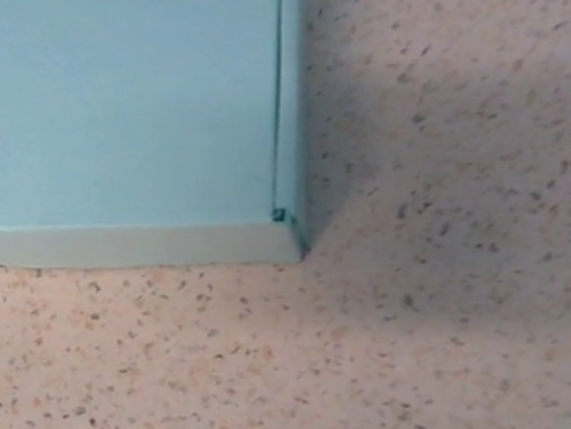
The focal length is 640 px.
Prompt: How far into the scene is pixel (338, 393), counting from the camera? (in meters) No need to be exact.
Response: 0.21

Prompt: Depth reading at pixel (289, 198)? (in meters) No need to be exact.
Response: 0.19

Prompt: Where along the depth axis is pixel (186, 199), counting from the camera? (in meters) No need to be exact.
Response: 0.19

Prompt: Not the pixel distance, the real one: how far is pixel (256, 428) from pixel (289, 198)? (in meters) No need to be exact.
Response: 0.08

